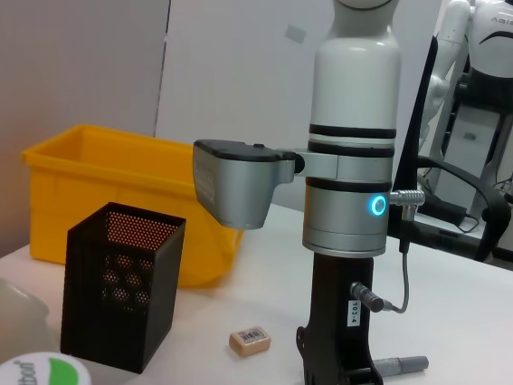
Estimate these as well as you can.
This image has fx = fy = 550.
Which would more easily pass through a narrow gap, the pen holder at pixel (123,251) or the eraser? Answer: The eraser
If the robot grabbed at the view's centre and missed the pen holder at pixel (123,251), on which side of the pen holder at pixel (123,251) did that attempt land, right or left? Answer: Right
